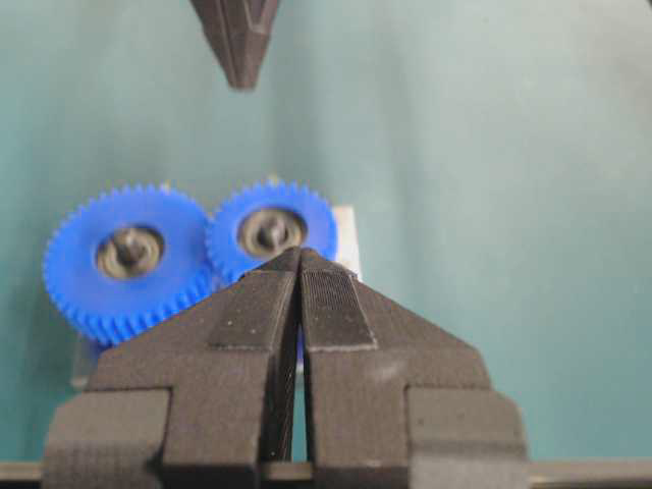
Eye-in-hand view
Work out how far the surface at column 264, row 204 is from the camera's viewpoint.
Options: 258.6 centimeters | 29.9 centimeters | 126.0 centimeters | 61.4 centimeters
29.9 centimeters
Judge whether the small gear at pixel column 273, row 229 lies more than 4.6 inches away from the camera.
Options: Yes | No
Yes
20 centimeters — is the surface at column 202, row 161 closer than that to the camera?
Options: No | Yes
No
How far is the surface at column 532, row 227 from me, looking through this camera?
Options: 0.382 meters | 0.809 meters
0.382 meters
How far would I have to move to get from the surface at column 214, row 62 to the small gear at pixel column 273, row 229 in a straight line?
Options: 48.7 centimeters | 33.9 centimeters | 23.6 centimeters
23.6 centimeters
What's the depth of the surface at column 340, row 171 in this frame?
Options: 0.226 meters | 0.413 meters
0.413 meters
